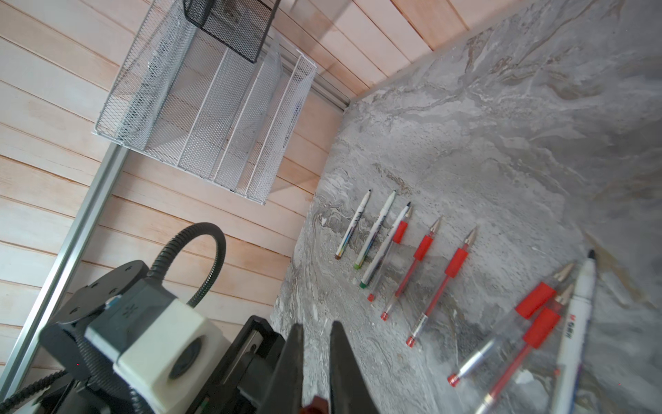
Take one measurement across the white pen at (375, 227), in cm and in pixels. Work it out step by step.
True span ≈ 13.4 cm
Opposite edges: (356, 269), (393, 190)
Apparent span = √((393 - 356)² + (269 - 190)²) = 87 px
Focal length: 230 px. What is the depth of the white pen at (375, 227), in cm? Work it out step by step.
Depth = focal length × true span / apparent span = 230 × 13.4 / 87 = 35.4 cm
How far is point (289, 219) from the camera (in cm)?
65.5
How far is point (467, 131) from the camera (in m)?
0.30
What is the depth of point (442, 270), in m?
0.26
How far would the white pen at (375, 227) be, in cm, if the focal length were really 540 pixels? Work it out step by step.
Depth = focal length × true span / apparent span = 540 × 13.4 / 87 = 83.2 cm
